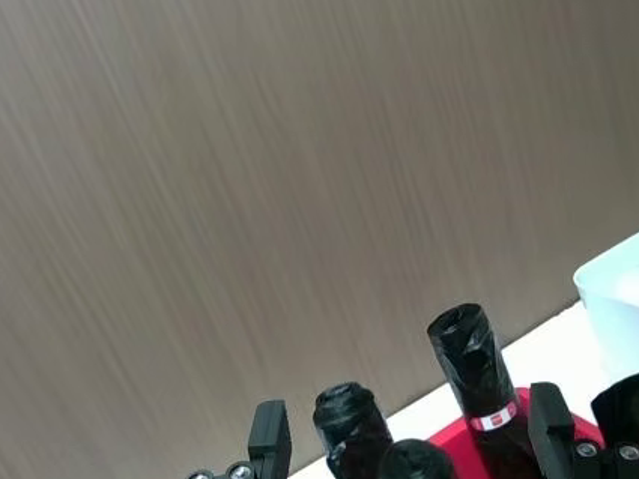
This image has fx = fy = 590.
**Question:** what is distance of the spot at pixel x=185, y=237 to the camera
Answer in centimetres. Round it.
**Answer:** About 52 cm.

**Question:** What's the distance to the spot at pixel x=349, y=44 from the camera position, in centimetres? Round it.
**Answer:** About 54 cm from the camera.

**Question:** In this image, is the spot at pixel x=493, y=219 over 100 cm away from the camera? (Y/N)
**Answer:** N

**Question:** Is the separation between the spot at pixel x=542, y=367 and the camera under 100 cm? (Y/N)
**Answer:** Y

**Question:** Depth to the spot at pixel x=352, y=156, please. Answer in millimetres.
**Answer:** About 560 mm.

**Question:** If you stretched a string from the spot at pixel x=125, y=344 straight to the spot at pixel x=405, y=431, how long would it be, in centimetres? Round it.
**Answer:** Approximately 28 cm.

